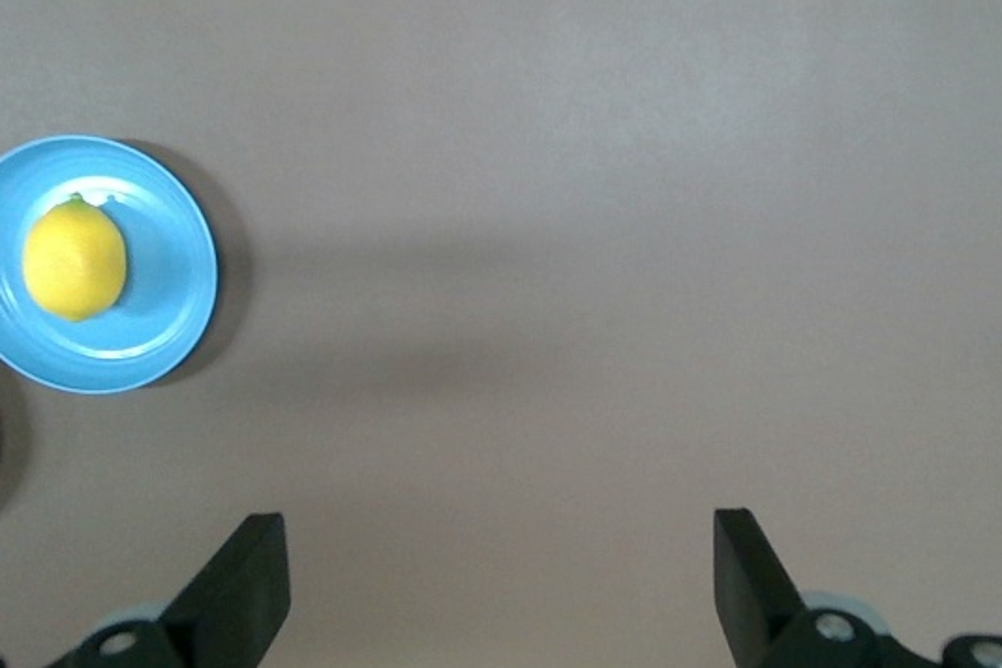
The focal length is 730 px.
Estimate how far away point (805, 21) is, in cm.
54.8
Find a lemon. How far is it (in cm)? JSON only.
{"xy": [72, 259], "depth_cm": 51.6}
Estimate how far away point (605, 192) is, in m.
0.57
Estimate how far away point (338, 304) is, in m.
0.58
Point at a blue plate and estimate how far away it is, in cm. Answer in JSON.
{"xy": [162, 321], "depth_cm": 57.4}
